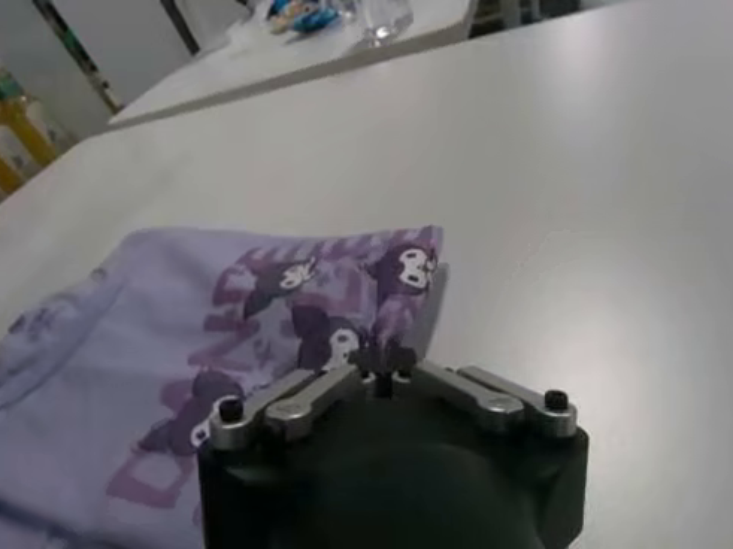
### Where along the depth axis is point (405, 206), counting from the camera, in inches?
13.1 in

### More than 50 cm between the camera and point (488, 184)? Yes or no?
no

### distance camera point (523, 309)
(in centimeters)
22.5 cm

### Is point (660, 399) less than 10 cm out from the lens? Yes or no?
no

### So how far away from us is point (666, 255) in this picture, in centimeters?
21.5 cm

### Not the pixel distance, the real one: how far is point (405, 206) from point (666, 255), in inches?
6.5 in

